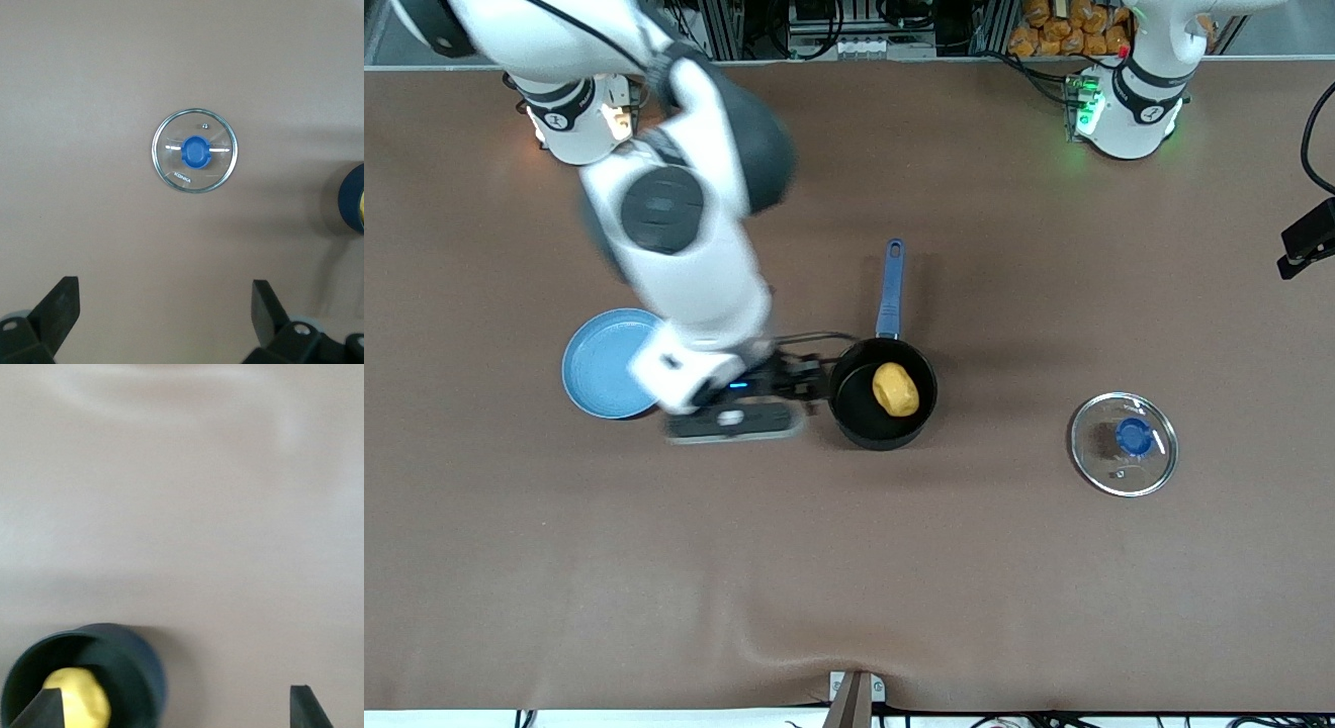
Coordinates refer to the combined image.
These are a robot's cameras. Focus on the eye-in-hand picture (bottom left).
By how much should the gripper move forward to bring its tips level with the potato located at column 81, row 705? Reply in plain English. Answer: Moving straight along its axis, the tool tip reaches the level of the potato located at column 81, row 705 after 26.0 cm.
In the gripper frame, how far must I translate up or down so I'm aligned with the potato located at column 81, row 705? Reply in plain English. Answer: The vertical component of the potato located at column 81, row 705's offset from the gripper axis, in the wrist image, is 14.7 cm down.
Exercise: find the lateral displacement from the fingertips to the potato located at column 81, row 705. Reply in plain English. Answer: The TCP must translate sideways to align with the potato located at column 81, row 705, by 12.6 cm left.
